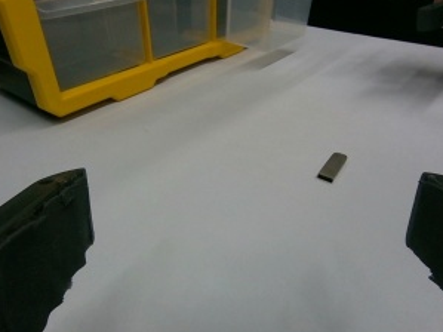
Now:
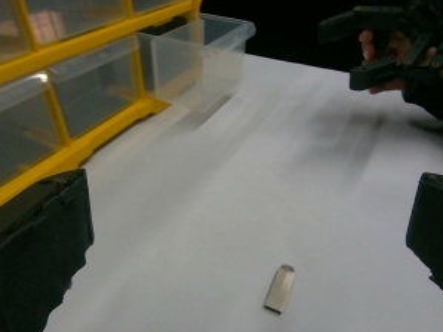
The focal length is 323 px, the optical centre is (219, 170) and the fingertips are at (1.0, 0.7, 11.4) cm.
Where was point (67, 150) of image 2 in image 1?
[148, 65]
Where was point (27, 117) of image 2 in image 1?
[118, 38]
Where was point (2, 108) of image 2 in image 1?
[109, 6]
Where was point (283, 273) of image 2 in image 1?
[337, 157]
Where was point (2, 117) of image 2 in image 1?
[106, 21]
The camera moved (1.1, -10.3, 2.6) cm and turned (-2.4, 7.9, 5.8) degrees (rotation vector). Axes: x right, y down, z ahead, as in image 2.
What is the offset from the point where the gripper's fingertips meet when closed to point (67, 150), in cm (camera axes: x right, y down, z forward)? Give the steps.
In image 1: (148, 65)
Lens distortion: small
With the camera's turn undone = (148, 65) rotated by (2.4, -7.9, -5.8) degrees = (86, 55)
Shift in y = 55 - 150 = -95 px
Pixels from centre = 55 - 170 = -115 px
Depth = (focal length * move down - pixels from centre * move ahead) / shift = (323 * (-10.3) - (-115) * 2.6) / (-95) = (-3326.9 - (-299)) / (-95) = -3027.9 / (-95) = 31.9 cm
Right of the camera = (x - centre x) * depth / focal length = (67 - 219) * 31.9 / 323 = -15.0 cm
Down from the camera = (y - centre y) * depth / focal length = (150 - 170) * 31.9 / 323 = -2.0 cm
Offset = (right, down, depth) - fingertips = (-15.0, -2.0, 31.9) - (1.0, 0.7, 11.4) = (-16.0, -2.7, 20.5) cm
Between the fingers? no
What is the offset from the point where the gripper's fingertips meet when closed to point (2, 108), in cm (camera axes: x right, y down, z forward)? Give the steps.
In image 1: (109, 6)
Lens distortion: small
With the camera's turn undone = (109, 6) rotated by (2.4, -7.9, -5.8) degrees = (35, -7)
Shift in y = -7 - 108 = -115 px
Pixels from centre = -7 - 170 = -177 px
Depth = (focal length * move down - pixels from centre * move ahead) / shift = (323 * (-10.3) - (-177) * 2.6) / (-115) = (-3326.9 - (-460.2)) / (-115) = -2866.7 / (-115) = 24.9 cm
Right of the camera ~ -16.9 cm
Down from the camera ~ -4.9 cm
Offset = (right, down, depth) - fingertips = (-16.9, -4.9, 24.9) - (1.0, 0.7, 11.4) = (-17.9, -5.6, 13.5) cm
Between the fingers? no
